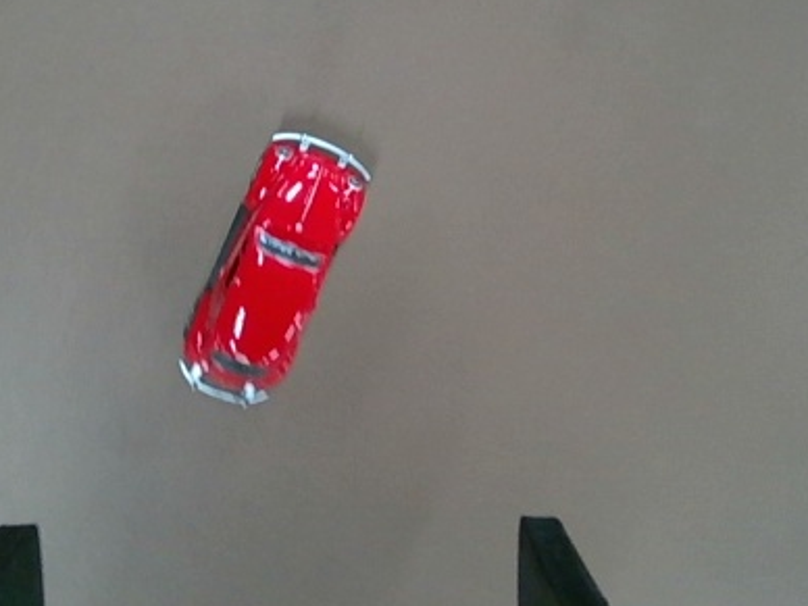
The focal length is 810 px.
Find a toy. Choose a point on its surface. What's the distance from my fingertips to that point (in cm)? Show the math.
Where the fingertips would meet: at (284, 537), depth ~ 16.4 cm
Toy: at (275, 269), depth ~ 31.9 cm
Forward = object depth - fingertip depth = 31.9 - 16.4 = 15.5 cm
Right of the fingertips ~ -1.3 cm
Down from the fingertips ~ -4.7 cm
Total distance = sqrt(forward**2 + right**2 + down**2) = sqrt(15.5**2 + (-1.3)**2 + (-4.7)**2) = 16.2 cm
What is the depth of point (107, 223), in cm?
33.1
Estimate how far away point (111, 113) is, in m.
0.320
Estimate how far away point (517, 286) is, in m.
0.364
